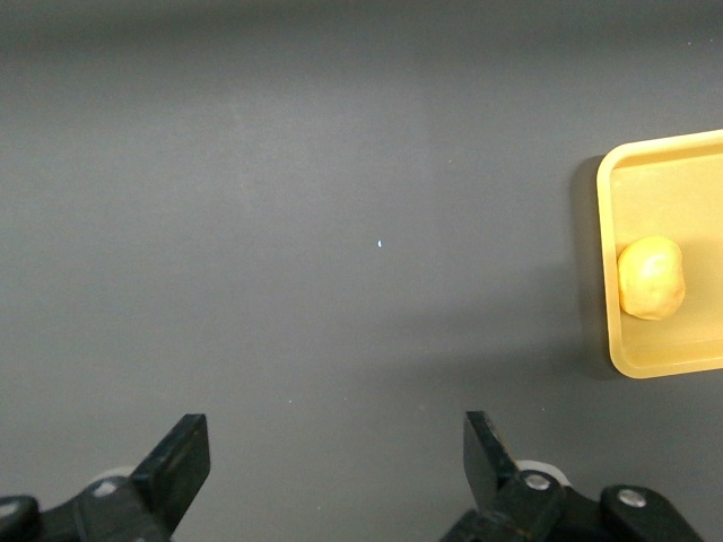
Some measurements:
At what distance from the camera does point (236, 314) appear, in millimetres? 516 mm
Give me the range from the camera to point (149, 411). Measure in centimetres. 53.1 cm
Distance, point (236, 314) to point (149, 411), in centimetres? 16.5 cm
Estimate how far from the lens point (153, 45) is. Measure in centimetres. 48.2 cm
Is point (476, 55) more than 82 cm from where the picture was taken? no
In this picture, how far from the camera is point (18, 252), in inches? 20.1 in
